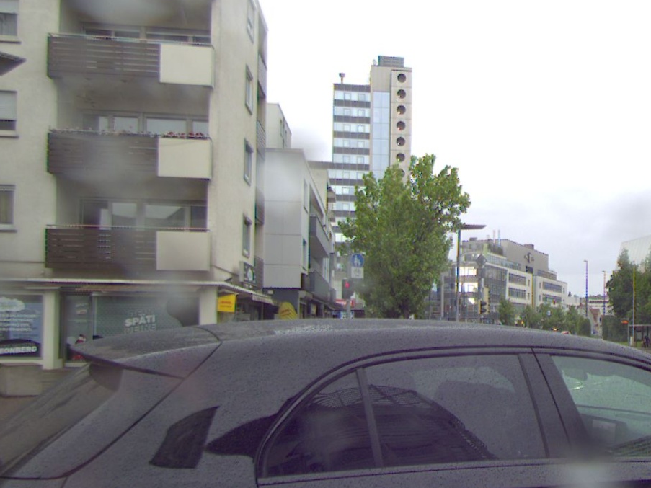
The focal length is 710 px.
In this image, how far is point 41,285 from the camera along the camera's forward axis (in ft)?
77.2

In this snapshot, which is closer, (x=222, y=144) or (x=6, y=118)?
(x=222, y=144)

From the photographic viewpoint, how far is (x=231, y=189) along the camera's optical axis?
26441mm

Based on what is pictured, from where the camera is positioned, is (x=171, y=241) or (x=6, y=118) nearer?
(x=171, y=241)

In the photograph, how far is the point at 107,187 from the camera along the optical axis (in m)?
25.3

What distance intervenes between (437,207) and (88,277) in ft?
48.7

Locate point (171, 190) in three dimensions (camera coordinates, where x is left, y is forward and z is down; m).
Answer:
(4.91, 25.16, -1.62)

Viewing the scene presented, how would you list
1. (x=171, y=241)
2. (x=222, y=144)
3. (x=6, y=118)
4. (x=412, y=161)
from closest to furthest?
(x=171, y=241) → (x=222, y=144) → (x=6, y=118) → (x=412, y=161)

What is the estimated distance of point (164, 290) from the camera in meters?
23.3

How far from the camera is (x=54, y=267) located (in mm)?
23655

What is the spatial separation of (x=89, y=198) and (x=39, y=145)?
2.42 metres

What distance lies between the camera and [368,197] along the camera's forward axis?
104 feet

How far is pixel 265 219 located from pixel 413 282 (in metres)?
7.17

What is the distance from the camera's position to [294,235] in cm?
3331

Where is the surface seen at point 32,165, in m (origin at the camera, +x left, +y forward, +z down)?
(8.59, 23.92, -2.17)

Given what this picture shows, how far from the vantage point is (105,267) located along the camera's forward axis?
23550 millimetres

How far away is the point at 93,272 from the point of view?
2363cm

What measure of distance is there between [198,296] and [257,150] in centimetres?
1133

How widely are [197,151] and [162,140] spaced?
1.08 metres

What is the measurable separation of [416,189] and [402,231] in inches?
80.0

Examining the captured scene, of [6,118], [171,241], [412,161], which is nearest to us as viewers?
[171,241]

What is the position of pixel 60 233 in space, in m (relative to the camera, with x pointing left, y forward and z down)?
(7.86, 23.83, -0.19)

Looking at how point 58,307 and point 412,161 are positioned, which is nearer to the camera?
point 58,307
